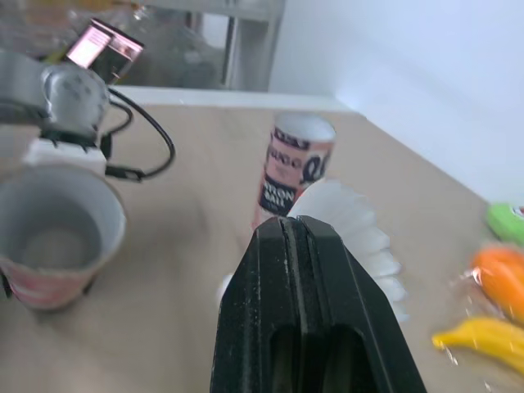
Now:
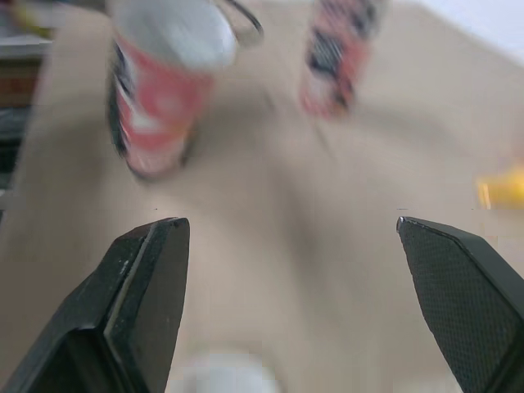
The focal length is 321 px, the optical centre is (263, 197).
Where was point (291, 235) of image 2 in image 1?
out of view
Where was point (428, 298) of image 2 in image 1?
on the gripper
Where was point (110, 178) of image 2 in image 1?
[14, 356]
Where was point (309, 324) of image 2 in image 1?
out of view
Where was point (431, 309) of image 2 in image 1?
on the gripper
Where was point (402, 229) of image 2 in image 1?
on the gripper
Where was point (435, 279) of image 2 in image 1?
on the gripper
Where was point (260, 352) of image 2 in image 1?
out of view
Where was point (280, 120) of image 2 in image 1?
[228, 253]
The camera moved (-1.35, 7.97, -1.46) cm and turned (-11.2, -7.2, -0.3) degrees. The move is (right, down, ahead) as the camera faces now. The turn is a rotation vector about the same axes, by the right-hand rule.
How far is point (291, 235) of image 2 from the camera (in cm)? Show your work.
In image 1: out of view, so can't triangulate
Depth by eye ≈ 25.5 cm
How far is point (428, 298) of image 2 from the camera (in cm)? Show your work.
In image 1: it moves with the camera, so can't triangulate
Depth by eye ≈ 8.6 cm
